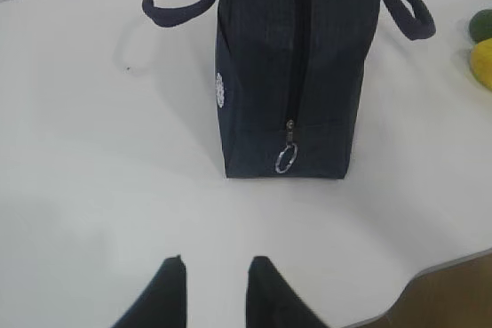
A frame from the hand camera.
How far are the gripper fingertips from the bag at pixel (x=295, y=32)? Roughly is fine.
27 cm
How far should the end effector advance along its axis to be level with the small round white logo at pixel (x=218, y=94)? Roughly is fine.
37 cm
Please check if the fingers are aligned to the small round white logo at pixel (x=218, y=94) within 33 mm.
yes
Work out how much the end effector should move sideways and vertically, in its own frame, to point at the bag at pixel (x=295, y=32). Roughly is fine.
right 6 cm; up 6 cm
